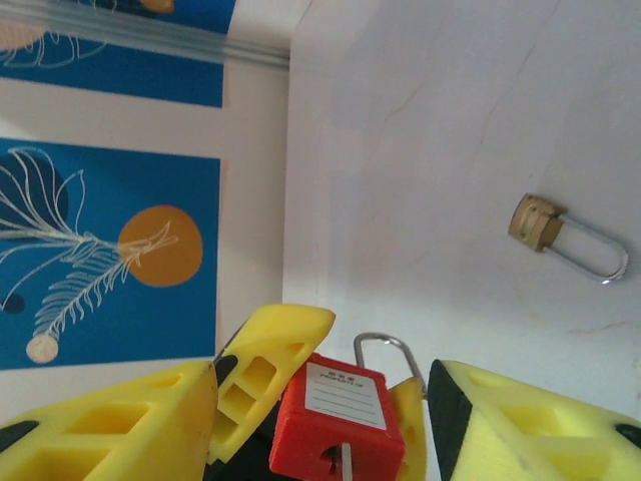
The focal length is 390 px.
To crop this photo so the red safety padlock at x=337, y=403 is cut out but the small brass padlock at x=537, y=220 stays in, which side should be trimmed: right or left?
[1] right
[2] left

2

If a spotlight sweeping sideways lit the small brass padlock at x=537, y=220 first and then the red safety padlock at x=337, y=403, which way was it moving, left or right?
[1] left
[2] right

1

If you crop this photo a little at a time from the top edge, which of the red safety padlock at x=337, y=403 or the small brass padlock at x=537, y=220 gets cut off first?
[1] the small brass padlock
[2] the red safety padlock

1

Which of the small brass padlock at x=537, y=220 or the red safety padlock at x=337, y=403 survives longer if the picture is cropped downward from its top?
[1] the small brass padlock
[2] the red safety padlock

2

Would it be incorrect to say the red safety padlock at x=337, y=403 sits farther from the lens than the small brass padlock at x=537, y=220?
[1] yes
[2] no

1

